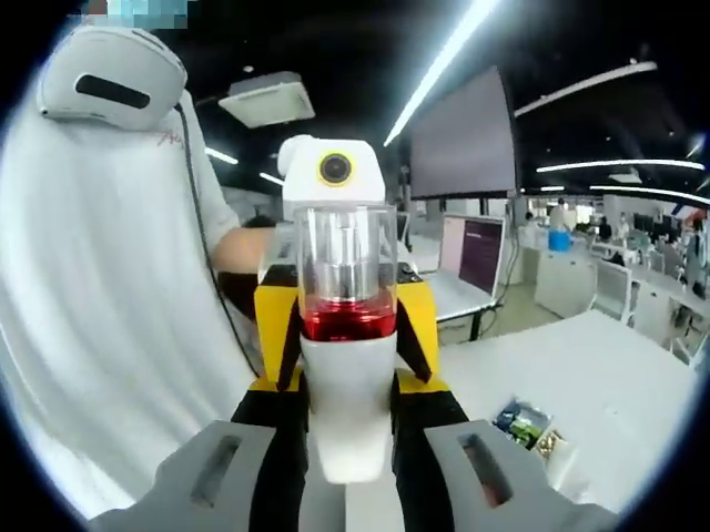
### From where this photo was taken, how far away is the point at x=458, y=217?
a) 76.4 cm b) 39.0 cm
a

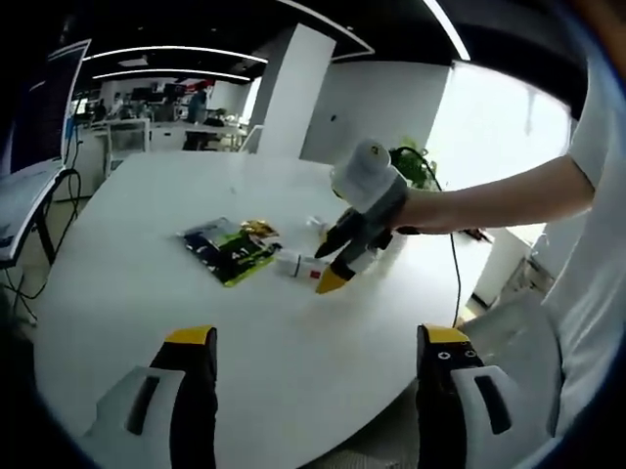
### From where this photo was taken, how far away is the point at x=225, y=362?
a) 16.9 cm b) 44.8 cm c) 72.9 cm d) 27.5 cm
a

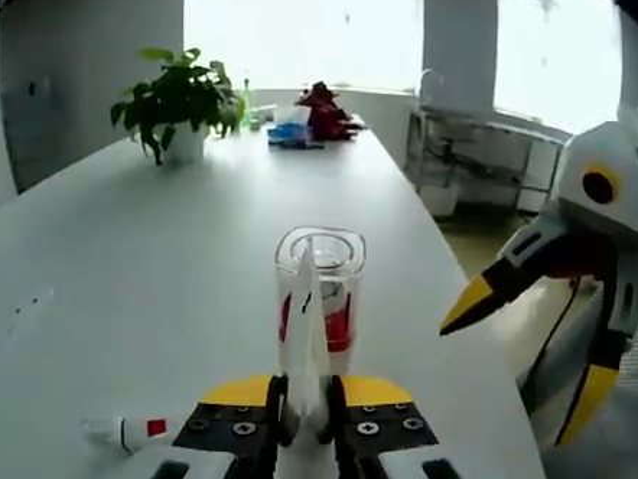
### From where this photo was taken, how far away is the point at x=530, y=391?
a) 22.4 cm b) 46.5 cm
a

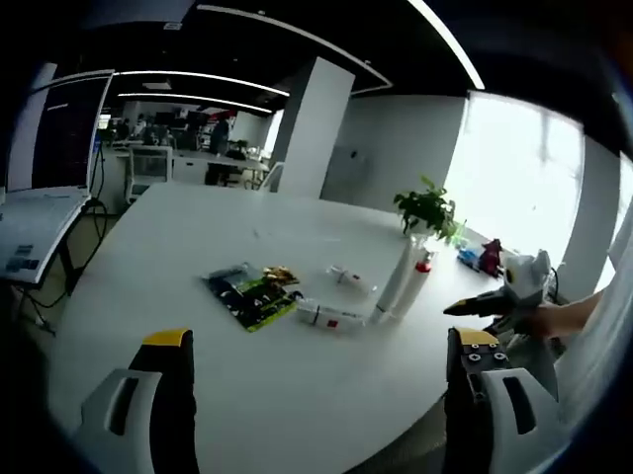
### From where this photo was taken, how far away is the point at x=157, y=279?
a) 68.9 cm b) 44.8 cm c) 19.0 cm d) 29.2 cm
d

